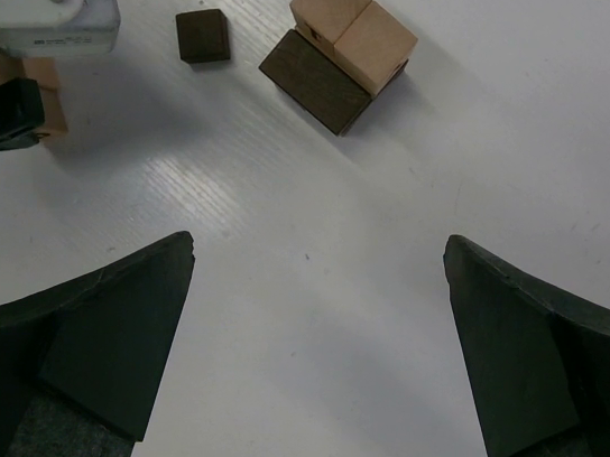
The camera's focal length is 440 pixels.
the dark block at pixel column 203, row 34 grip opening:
31 mm.
